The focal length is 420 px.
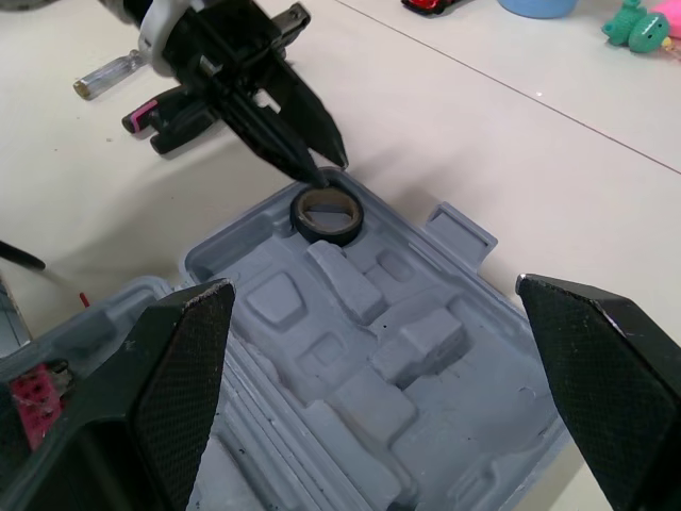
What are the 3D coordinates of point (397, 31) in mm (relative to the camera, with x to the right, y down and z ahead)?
(56, -226, 416)

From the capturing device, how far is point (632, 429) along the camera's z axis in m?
0.064

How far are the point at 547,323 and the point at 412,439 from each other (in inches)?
4.77

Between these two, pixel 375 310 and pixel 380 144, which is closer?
pixel 375 310

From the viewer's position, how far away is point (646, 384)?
0.199ft

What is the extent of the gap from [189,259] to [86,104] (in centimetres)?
22.4

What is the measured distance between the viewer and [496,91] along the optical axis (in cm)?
35.1

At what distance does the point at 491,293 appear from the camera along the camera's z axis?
0.219 metres

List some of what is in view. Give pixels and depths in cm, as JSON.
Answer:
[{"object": "screwdriver", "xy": [105, 76], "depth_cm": 37.5}]

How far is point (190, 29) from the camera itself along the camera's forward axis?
0.659 ft

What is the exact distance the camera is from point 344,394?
0.201 meters

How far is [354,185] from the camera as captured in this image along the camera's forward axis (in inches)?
10.65

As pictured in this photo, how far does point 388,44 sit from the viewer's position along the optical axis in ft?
1.312

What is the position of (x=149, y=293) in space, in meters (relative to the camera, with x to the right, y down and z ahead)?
(-0.104, 0.020, 0.225)

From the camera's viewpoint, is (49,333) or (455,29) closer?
(49,333)

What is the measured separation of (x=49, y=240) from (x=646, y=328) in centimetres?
32.1

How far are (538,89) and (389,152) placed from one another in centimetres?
15.2

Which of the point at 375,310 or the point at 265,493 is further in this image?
the point at 375,310
